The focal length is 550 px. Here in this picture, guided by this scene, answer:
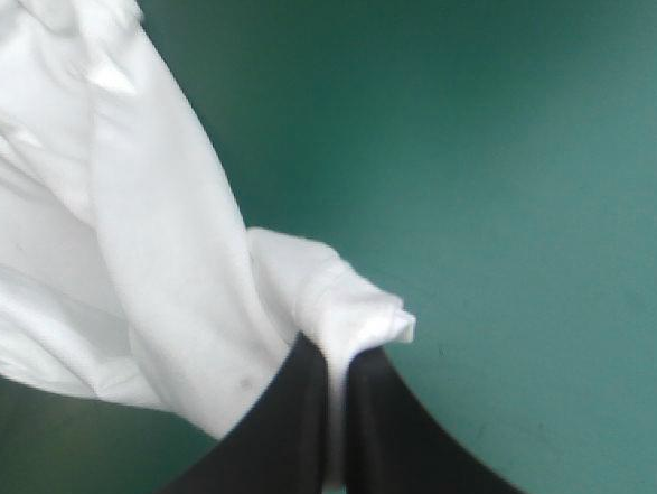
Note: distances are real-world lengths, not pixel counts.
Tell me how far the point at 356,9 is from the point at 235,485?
42.9cm

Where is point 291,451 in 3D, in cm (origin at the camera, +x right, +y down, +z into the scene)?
(-0.5, 2.7, 7.5)

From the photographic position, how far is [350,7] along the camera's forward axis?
0.436 metres

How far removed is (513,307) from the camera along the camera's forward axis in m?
0.375

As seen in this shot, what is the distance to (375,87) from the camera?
1.377 ft

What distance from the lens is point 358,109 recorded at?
41.9cm

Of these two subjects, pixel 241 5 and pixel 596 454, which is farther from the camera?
pixel 241 5

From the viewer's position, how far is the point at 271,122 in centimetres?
42.8

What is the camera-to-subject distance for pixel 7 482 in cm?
38.9

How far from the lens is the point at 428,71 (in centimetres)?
41.5

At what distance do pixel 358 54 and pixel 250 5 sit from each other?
0.346 ft

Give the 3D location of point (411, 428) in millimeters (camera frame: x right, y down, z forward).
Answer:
(12, 26, 82)

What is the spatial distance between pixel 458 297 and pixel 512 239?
55mm

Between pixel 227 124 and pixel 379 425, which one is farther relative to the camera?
pixel 227 124

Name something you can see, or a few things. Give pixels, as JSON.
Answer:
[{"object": "T-shirt", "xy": [142, 239]}]

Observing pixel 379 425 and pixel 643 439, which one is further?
pixel 643 439

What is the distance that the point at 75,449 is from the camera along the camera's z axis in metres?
0.386

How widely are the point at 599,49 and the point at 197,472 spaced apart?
1.396 feet
